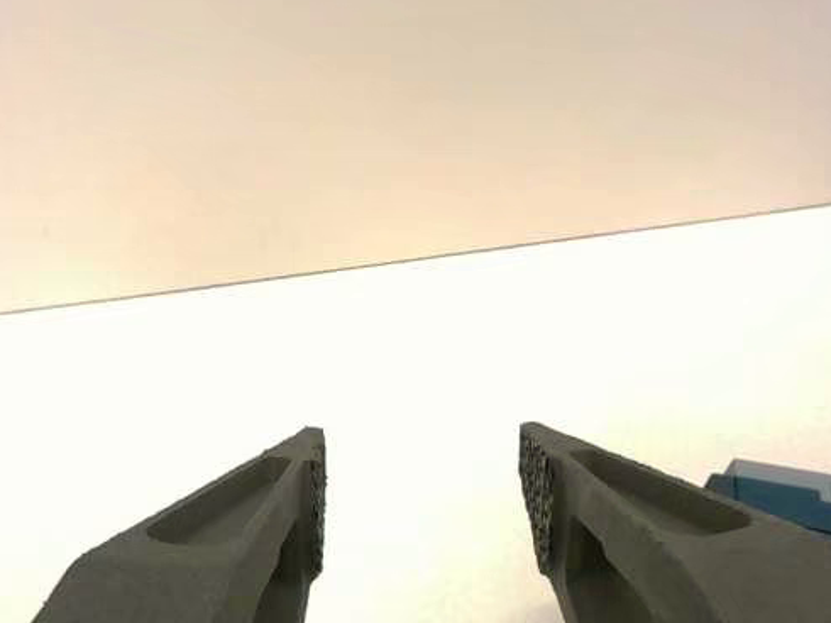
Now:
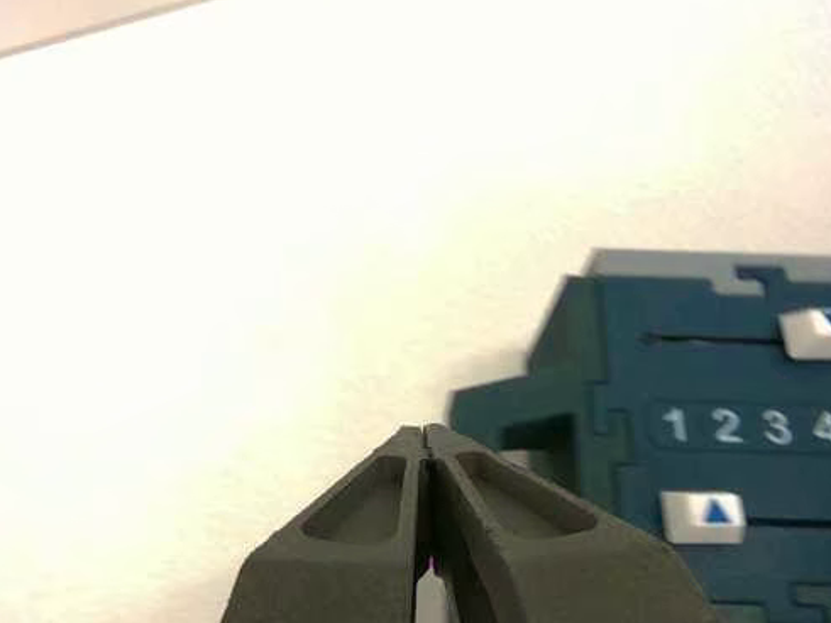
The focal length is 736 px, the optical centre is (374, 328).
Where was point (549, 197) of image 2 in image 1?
[687, 428]
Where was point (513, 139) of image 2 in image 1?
[661, 382]
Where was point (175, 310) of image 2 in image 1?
[402, 467]
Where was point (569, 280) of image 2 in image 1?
[712, 476]
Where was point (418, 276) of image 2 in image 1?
hidden
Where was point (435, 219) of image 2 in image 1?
[599, 431]
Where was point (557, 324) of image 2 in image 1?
hidden
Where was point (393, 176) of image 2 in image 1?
[568, 396]
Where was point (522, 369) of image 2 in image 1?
hidden
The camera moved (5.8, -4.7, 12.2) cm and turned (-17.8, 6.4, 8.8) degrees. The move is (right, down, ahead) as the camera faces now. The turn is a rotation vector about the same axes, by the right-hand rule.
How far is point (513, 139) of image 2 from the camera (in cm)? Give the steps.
Same point in image 1: (661, 382)
Lens distortion: small
Without the rotation = (661, 382) rotated by (17.8, -6.4, -8.8) degrees = (565, 114)
Parallax in x = 565 − 513 = 52 px
Pixels from centre = 565 − 374 = 191 px
Depth = (focal length × move right − pixels from centre × move ahead) ÷ parallax = (736 × 5.8 − 191 × 12.2) ÷ 52 = (4268.8 − 2330.2) ÷ 52 = 1938.6 ÷ 52 = 37.3 cm
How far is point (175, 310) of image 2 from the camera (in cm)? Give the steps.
Same point in image 1: (402, 467)
Lens distortion: small
Without the rotation = (402, 467) rotated by (17.8, -6.4, -8.8) degrees = (323, 237)
Parallax in x = 323 − 175 = 148 px
Pixels from centre = 323 − 374 = -51 px
Depth = (focal length × move right − pixels from centre × move ahead) ÷ parallax = (736 × 5.8 − (-51) × 12.2) ÷ 148 = (4268.8 − (-622.2)) ÷ 148 = 4891 ÷ 148 = 33.0 cm
